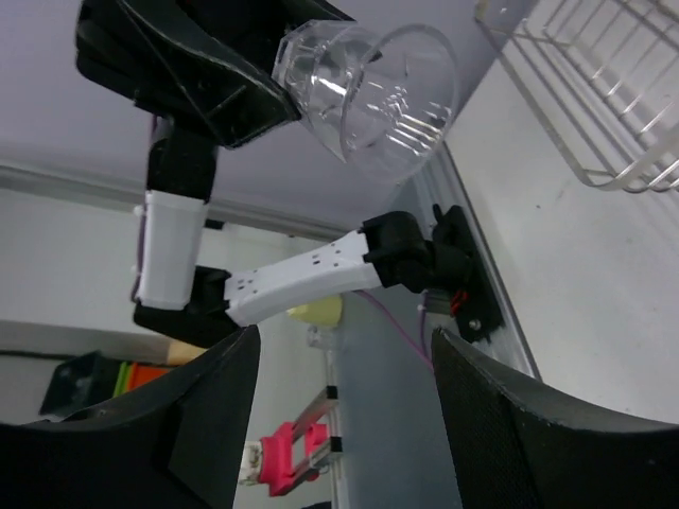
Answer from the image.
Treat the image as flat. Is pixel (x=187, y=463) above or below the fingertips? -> below
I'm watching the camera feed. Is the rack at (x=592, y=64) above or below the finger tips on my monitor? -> above
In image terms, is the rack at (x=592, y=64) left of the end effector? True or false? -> false
